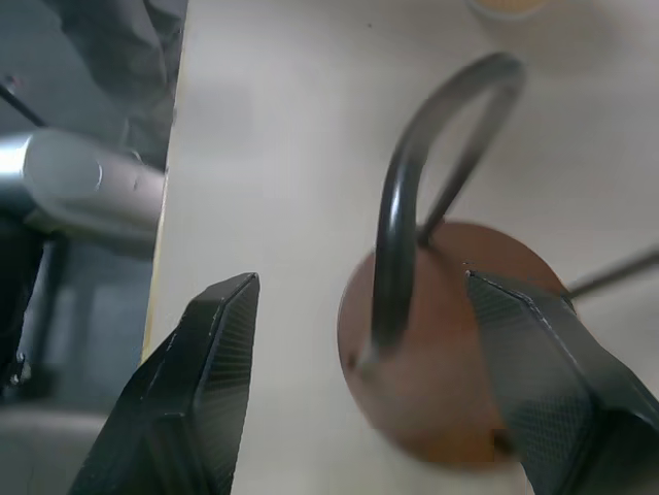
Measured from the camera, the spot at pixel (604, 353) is 0.065 metres away.
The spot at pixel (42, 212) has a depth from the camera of 0.336 metres.
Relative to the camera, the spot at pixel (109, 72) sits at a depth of 0.856 metres.
